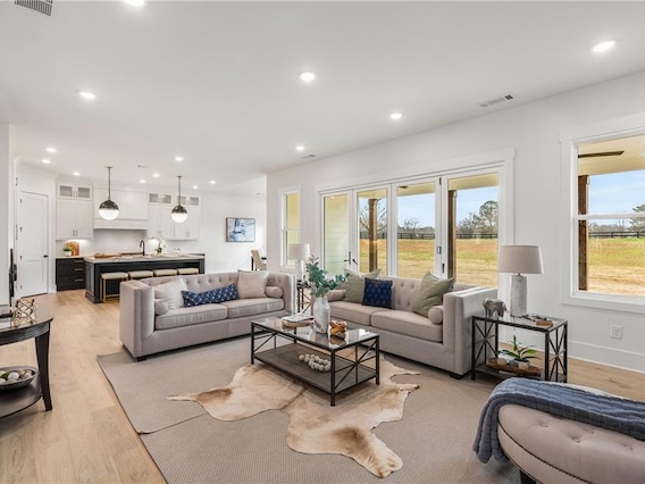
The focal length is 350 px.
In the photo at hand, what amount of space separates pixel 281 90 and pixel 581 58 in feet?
9.00

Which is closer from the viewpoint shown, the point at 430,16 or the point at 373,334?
the point at 430,16

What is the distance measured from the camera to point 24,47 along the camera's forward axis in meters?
2.75

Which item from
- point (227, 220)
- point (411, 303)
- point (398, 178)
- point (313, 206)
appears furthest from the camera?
point (227, 220)

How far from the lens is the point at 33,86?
3.45 metres

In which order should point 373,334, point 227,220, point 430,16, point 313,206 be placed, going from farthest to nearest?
point 227,220
point 313,206
point 373,334
point 430,16

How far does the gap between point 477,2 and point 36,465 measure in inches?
155

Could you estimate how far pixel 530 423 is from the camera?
1.74 m

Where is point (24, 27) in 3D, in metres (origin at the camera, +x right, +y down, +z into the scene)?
(-2.19, -1.58, 2.51)

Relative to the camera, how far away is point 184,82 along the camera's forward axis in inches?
134

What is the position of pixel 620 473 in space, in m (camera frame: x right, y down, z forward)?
(1.19, 0.92, 1.41)

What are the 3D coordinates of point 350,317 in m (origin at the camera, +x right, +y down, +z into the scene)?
(0.34, 0.92, 4.22)

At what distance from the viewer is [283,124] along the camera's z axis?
4.66 m

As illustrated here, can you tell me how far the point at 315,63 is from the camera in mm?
3057

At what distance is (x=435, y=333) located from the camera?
3390 millimetres

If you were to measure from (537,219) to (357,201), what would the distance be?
9.38 feet

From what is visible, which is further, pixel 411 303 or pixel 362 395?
pixel 411 303

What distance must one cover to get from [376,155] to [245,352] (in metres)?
3.72

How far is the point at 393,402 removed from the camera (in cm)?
272

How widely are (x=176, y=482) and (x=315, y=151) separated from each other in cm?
523

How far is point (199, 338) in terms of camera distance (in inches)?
157

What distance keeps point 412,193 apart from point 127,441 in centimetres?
457
